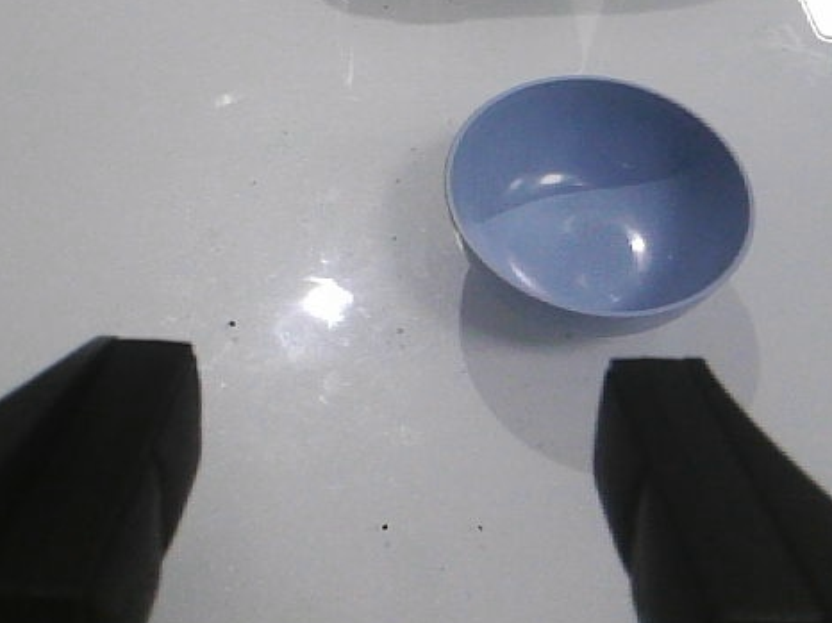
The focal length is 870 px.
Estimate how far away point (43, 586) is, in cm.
7.4
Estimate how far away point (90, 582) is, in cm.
7.5
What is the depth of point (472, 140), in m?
0.410
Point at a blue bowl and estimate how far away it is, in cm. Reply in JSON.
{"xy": [595, 193], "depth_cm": 44.5}
